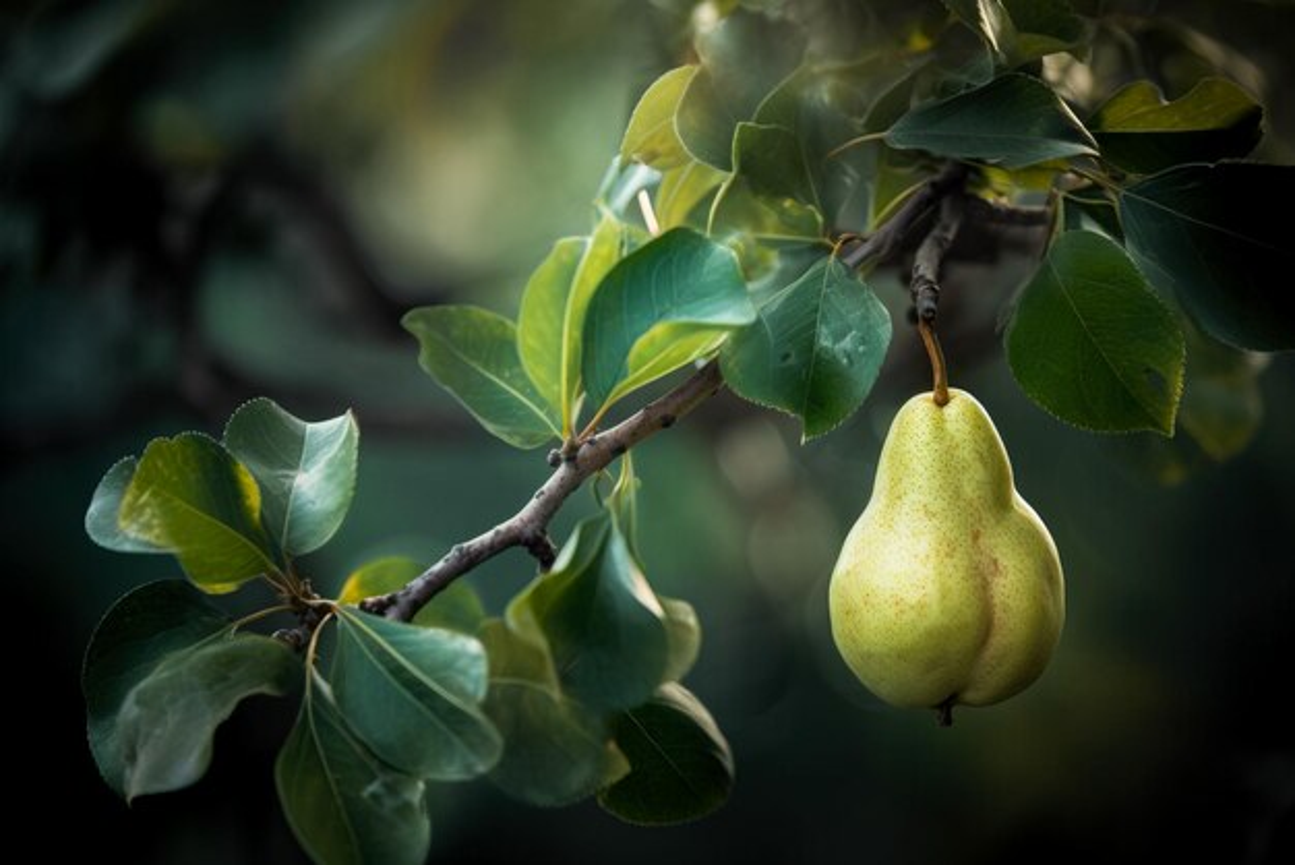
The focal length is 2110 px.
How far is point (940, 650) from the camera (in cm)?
64.5
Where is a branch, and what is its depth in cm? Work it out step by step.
Pixel: (547, 497)
Edges: (389, 617), (716, 373)
Apparent size = sqrt((716 - 389)^2 + (617 - 373)^2) = 408 px
Real size ≈ 12.4 cm
Depth = focal length * real size / apparent size = 2110 * 12.4 / 408 = 64.1 cm
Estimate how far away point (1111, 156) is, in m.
0.681
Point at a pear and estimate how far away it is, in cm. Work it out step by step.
Pixel: (946, 568)
Edges: (946, 721), (950, 390)
Apparent size = sqrt((950 - 946)^2 + (721 - 390)^2) = 331 px
Real size ≈ 10.4 cm
Depth = focal length * real size / apparent size = 2110 * 10.4 / 331 = 66.3 cm
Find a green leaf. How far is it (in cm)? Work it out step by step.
Pixel: (170, 685)
Edges: (104, 779), (222, 617)
Apparent size = sqrt((222 - 104)^2 + (779 - 617)^2) = 200 px
Real size ≈ 5.9 cm
Depth = focal length * real size / apparent size = 2110 * 5.9 / 200 = 62.2 cm
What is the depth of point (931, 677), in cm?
65.2
